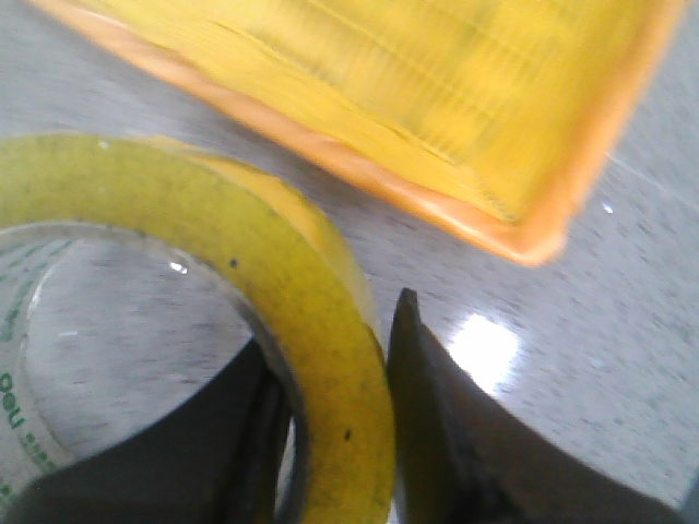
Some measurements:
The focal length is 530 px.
In this photo, of pixel [363, 55] and pixel [535, 187], the more distant one is pixel [363, 55].
Looking at pixel [430, 243] and pixel [271, 382], what sits nearer the lens is pixel [271, 382].
Of pixel [284, 27] and pixel [628, 73], the one in front from the camera's view is pixel [628, 73].
